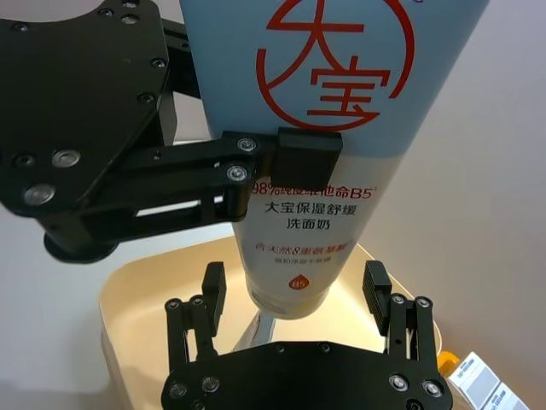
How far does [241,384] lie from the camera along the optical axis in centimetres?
10.8

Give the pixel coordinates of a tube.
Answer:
(328, 127)

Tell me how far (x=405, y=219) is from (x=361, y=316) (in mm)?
159

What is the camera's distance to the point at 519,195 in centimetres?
32.7

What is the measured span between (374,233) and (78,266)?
0.396 m

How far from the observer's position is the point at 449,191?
38.0 centimetres

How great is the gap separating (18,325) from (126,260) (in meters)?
0.131

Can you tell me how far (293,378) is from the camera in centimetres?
10.9

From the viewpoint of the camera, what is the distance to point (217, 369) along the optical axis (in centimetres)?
11.4

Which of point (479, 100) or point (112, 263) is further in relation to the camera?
point (112, 263)

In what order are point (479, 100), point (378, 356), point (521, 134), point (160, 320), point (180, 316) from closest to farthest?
point (378, 356), point (180, 316), point (521, 134), point (479, 100), point (160, 320)

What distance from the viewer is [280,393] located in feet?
0.345

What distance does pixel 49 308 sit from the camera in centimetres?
37.7

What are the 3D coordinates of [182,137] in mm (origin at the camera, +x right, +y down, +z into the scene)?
(-208, -154, 763)

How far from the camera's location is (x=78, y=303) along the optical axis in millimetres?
388

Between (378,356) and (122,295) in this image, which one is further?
(122,295)

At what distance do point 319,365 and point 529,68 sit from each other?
0.341m

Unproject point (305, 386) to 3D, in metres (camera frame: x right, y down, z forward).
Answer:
(0.010, 0.058, 0.107)
